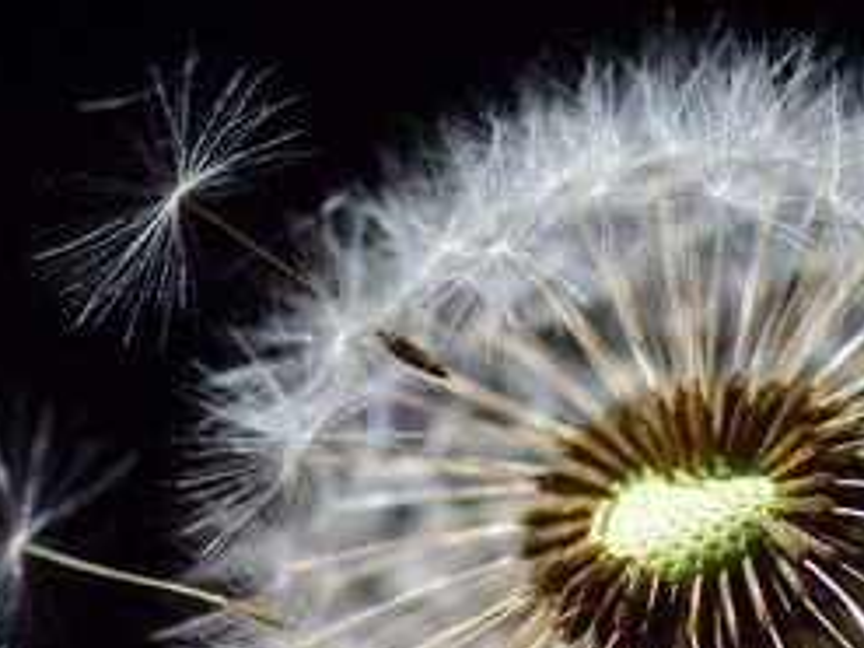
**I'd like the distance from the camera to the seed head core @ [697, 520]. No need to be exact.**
~5 inches.

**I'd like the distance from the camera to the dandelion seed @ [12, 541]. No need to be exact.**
~5 inches.

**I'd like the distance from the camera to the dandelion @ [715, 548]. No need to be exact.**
~5 inches.

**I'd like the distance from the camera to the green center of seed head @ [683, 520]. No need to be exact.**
~5 inches.

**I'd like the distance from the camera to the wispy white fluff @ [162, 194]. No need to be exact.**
~5 inches.

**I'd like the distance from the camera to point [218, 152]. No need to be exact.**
~5 inches.

